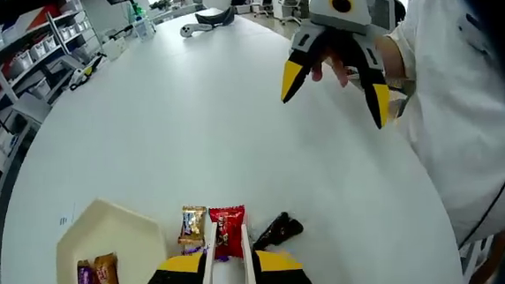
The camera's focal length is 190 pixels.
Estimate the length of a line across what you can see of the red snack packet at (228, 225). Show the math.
True size ≈ 4.2 cm
Edges: (227, 207), (231, 256)
Size in pixels = √((231 − 227)² + (256 − 207)²) = 49 px
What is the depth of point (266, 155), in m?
0.223
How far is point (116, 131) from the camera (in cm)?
31.5
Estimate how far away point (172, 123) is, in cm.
28.8
